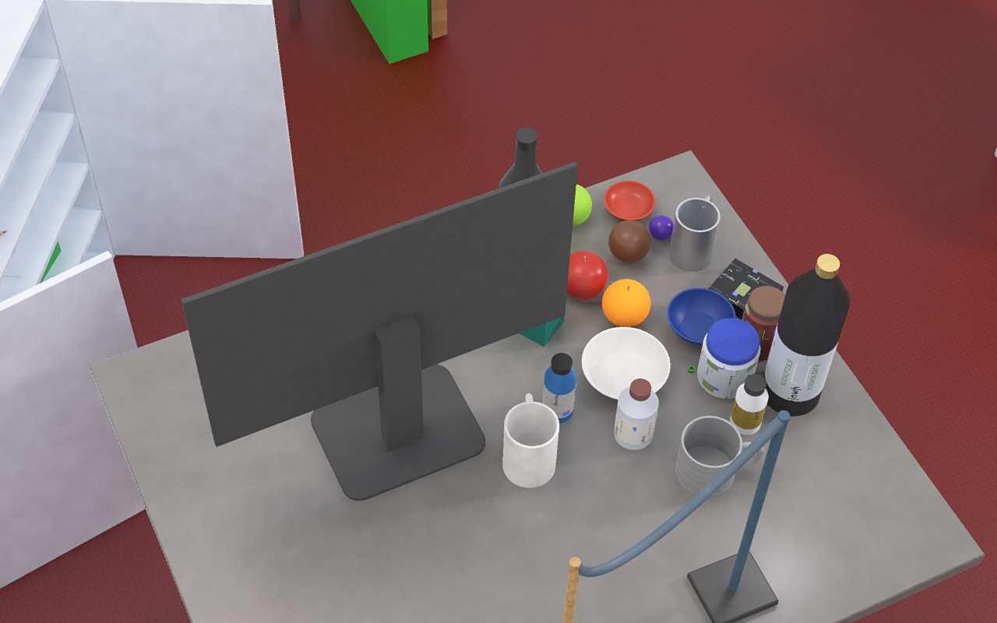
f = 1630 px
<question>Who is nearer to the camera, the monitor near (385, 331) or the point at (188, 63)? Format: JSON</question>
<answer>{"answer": "monitor near (385, 331)"}</answer>
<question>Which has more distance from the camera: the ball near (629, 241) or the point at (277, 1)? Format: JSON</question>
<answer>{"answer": "point at (277, 1)"}</answer>
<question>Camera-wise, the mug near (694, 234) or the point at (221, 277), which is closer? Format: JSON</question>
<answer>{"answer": "mug near (694, 234)"}</answer>
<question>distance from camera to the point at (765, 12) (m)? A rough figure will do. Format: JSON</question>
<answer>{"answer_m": 3.8}</answer>
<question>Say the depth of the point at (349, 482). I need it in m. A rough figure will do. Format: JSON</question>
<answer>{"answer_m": 2.3}</answer>
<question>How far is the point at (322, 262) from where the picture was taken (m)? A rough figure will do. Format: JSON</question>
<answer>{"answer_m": 2.0}</answer>
